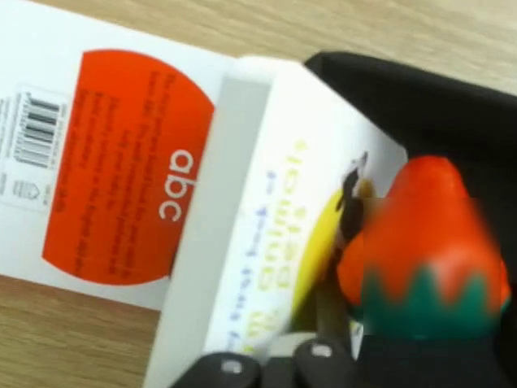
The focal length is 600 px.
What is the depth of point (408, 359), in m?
0.233
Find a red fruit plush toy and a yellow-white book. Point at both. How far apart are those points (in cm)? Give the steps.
Red fruit plush toy: pixel (436, 239), depth ~ 14.3 cm
Yellow-white book: pixel (249, 224), depth ~ 12.0 cm
Difference in the image plane ~ 4.2 cm
Depth difference = 14.3 - 12.0 = 2.3 cm
Distance = sqrt(difference in the image plane**2 + depth difference**2) = sqrt(4.2**2 + 2.3**2) = 4.8 cm
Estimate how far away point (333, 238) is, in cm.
16.2
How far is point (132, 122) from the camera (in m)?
0.197
